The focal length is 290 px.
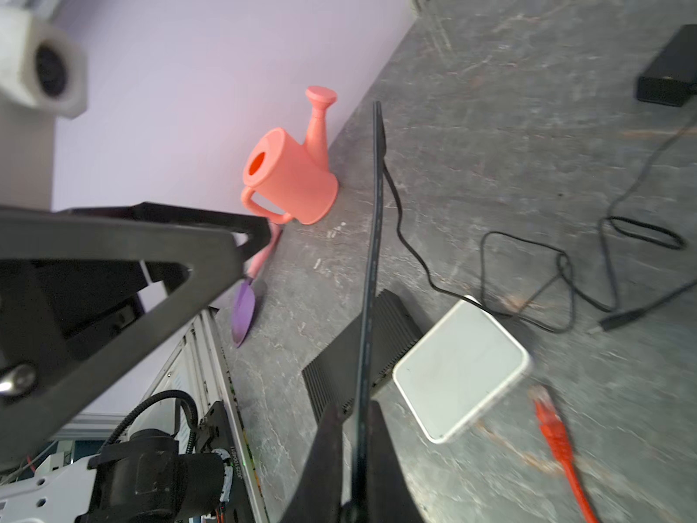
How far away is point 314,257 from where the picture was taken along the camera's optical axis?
18.14 inches

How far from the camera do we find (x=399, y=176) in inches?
15.97

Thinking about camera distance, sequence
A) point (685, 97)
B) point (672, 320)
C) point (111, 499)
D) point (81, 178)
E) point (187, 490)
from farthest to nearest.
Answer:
point (81, 178)
point (187, 490)
point (111, 499)
point (685, 97)
point (672, 320)

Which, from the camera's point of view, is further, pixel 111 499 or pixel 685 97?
pixel 111 499

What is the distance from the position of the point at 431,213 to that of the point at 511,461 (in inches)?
9.14

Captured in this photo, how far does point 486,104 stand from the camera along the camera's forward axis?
1.164 ft

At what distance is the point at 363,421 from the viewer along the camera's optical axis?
3.38 inches

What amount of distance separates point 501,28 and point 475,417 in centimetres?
44.8

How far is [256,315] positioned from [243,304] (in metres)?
0.029

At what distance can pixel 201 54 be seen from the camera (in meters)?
0.430

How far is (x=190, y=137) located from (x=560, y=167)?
50.9 cm

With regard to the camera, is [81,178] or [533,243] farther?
[81,178]

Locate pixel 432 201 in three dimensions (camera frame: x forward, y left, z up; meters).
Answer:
(0.356, -0.103, 0.070)

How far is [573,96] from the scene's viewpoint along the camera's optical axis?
29.1 cm

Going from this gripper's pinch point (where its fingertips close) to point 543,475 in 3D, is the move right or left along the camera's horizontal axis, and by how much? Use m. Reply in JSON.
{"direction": "right", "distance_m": 0.138}

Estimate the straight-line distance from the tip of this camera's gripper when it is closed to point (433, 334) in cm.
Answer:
19.6

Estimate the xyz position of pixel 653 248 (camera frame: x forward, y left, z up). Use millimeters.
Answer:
(214, -225, 9)

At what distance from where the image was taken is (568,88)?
0.296 meters

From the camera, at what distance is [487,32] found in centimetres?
39.8

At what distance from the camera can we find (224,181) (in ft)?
1.735

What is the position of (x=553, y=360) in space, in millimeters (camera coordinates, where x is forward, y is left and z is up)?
(230, -159, -71)

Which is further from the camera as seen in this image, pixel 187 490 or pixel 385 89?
pixel 385 89

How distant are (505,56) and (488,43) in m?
0.043

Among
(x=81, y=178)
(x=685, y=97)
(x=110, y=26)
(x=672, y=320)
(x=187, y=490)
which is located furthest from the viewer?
(x=81, y=178)

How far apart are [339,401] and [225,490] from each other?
0.207 meters

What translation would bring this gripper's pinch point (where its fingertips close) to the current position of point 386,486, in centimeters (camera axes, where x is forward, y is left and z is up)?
(-3.2, -0.9, 0.3)

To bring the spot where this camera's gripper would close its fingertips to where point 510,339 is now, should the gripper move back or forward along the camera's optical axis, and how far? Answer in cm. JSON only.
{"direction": "forward", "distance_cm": 13.7}
